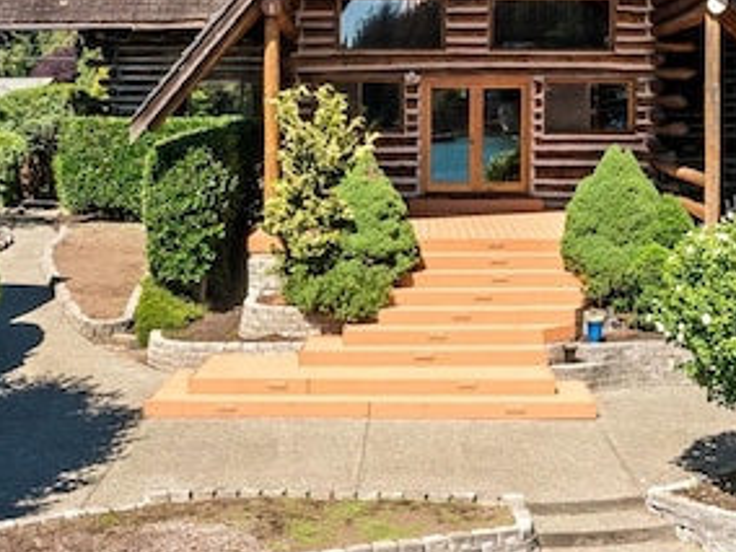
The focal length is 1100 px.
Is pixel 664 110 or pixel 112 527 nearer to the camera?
pixel 112 527

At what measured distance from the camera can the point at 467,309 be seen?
45.6 ft

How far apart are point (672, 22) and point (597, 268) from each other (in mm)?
5643

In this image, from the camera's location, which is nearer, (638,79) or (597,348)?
(597,348)

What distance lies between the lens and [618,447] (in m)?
10.9

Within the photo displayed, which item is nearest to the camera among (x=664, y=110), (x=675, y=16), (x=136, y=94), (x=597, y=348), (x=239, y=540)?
(x=239, y=540)

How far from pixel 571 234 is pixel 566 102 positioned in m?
4.49

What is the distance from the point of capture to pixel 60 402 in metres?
12.8

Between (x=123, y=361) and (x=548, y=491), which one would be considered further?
(x=123, y=361)

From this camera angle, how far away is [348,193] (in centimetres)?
1436

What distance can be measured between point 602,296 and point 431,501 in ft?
19.0

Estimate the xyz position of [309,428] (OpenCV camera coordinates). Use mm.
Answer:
(-625, 1624, 11800)

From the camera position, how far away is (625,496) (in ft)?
31.3

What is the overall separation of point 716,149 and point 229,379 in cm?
754

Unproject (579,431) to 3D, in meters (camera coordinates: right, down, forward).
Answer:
(2.18, 1.60, 11.48)

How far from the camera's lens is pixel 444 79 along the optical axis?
1781 centimetres

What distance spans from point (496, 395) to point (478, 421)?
0.55 metres

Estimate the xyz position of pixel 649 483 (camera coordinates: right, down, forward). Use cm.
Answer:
(249, 183, 990)

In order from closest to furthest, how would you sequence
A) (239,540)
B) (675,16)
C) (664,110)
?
(239,540), (675,16), (664,110)

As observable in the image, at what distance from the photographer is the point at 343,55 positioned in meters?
17.6

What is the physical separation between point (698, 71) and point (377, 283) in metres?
9.74

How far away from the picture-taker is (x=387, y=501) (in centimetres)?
917

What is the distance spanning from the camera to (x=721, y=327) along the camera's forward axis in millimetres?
8759
